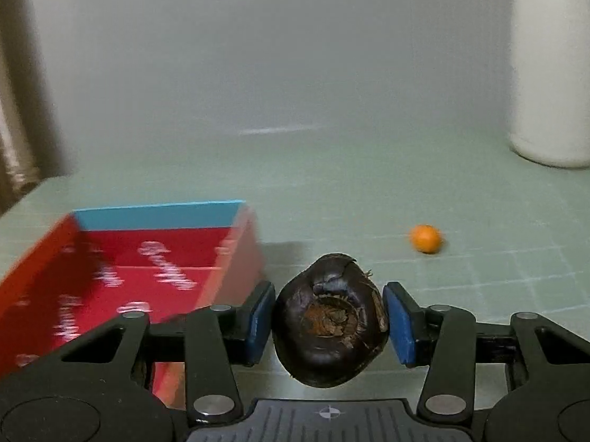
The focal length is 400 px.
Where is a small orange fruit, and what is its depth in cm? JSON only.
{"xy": [425, 238], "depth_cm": 28.2}
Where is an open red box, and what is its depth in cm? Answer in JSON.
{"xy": [108, 295], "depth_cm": 27.1}
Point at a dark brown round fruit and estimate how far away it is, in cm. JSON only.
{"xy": [330, 325], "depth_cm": 12.7}
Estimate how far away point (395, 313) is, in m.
0.119
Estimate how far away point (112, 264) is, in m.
0.304
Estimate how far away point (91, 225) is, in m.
0.289
